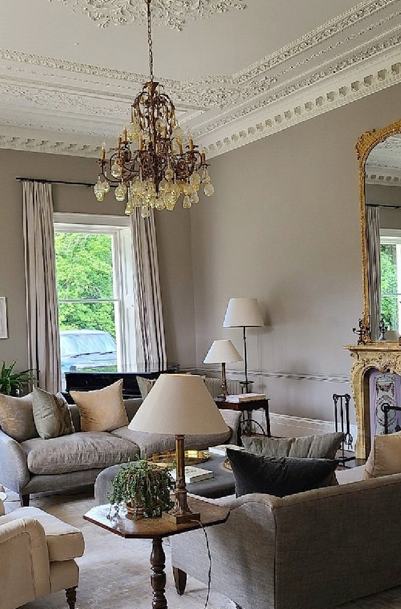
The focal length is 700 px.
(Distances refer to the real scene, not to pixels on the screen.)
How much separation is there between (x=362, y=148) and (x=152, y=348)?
372cm

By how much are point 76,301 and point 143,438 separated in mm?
3246

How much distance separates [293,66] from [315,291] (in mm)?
2231

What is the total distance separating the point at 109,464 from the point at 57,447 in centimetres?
45

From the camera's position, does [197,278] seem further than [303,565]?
Yes

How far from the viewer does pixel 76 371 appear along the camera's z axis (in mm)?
8651

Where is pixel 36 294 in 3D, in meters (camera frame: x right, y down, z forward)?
(-1.89, -0.12, 8.15)

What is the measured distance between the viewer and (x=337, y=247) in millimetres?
6964

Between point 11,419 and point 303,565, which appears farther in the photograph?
point 11,419

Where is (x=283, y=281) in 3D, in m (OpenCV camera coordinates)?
(0.91, -0.25, 7.71)

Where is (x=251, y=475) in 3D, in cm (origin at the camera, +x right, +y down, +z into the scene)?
(23, 78, 318)

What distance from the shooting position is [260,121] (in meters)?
7.86

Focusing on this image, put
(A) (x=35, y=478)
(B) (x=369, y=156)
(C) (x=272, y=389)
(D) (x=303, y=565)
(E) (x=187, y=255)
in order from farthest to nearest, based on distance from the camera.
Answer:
(E) (x=187, y=255) > (C) (x=272, y=389) > (B) (x=369, y=156) > (A) (x=35, y=478) > (D) (x=303, y=565)

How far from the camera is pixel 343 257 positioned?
6892 millimetres

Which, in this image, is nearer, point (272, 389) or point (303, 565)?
point (303, 565)

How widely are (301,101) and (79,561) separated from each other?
5.06m

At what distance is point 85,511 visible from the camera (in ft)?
17.0

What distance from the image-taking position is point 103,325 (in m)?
8.96

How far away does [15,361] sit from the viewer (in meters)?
8.07

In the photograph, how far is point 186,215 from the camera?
939cm

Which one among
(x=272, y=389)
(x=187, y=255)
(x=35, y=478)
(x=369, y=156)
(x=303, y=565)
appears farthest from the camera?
(x=187, y=255)

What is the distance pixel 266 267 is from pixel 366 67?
2.49 meters

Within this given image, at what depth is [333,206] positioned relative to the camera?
276 inches
